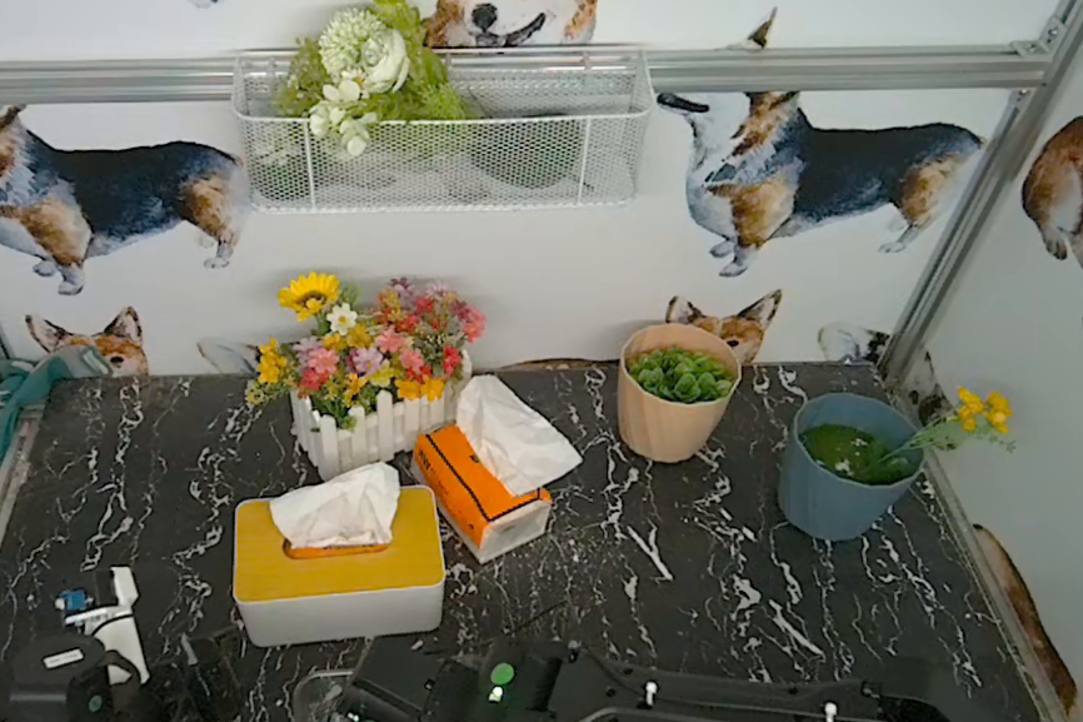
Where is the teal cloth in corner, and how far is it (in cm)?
(20, 381), 120.9 cm
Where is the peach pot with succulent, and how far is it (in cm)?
(677, 381), 104.5 cm
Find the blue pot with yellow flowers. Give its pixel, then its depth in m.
(852, 459), 1.051 m
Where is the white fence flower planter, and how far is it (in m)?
(364, 377), 1.035 m
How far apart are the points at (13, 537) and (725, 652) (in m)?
0.808
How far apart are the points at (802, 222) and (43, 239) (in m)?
0.906
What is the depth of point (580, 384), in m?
1.238
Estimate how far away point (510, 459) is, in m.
1.030
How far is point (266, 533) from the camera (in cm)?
94.2
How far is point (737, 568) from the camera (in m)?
1.048
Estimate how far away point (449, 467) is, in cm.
104.9
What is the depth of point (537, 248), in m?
1.136
